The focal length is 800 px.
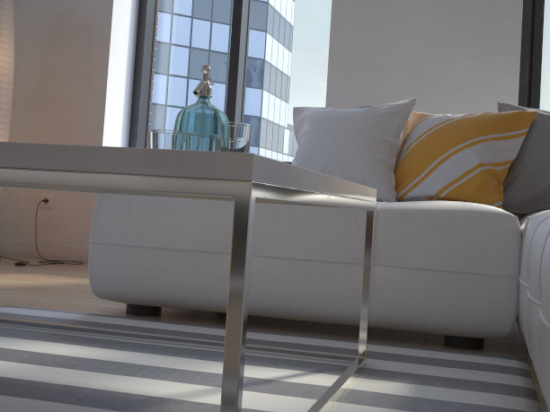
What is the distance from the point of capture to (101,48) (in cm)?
463

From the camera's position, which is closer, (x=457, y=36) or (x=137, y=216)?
(x=137, y=216)

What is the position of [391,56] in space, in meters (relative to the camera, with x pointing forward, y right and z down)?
(4.19, 0.62, -0.79)

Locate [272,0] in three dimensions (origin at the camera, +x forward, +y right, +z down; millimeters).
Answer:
(4853, -14, -1268)

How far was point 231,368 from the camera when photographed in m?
0.94

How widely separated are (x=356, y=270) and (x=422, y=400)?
776 millimetres

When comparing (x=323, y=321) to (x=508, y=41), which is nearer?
(x=323, y=321)

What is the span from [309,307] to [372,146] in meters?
0.85

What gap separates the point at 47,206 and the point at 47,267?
0.65 m

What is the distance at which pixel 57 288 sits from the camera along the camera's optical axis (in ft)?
10.8

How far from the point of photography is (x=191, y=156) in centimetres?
95

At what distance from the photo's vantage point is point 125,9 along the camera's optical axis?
477 centimetres

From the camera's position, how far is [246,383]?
168cm

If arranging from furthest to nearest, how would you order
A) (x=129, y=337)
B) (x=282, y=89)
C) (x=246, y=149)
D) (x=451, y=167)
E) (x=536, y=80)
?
1. (x=282, y=89)
2. (x=536, y=80)
3. (x=451, y=167)
4. (x=129, y=337)
5. (x=246, y=149)

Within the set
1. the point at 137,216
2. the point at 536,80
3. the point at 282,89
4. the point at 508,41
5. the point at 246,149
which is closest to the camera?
the point at 246,149

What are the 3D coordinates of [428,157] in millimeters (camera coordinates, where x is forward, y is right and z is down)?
(2940, 568, -180)

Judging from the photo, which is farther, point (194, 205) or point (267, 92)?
point (267, 92)

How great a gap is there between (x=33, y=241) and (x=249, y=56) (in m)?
1.70

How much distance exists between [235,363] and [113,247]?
1.70 meters

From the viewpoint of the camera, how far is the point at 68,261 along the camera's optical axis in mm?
4621

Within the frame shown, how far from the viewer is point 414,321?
7.67ft

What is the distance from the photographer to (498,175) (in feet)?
9.36

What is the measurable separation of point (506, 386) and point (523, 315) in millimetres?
204
